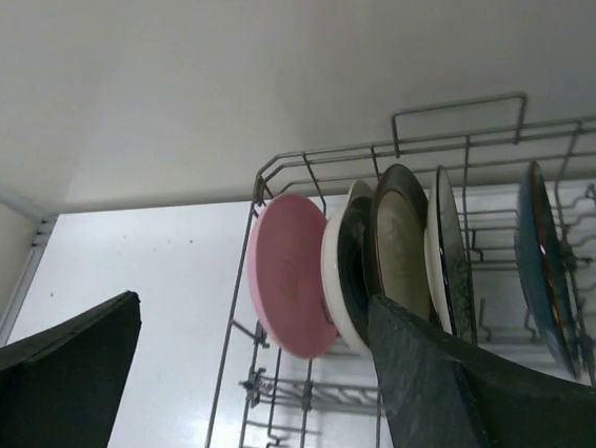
- How far is the teal plate at [543, 279] from where the picture was taken, in cm? Round it. Leave out the unit.
= 32
- Estimate the true distance between the teal plate at [543, 279] and the pink plate at [289, 276]. Answer in cm. Round it. Leave out the unit.
= 27
- Wider than 7 cm? I mean the teal plate at [543, 279]. (yes/no)
= no
- Estimate depth: the pink plate at [289, 276]. Answer in cm. Round it. Leave out the unit.
= 50
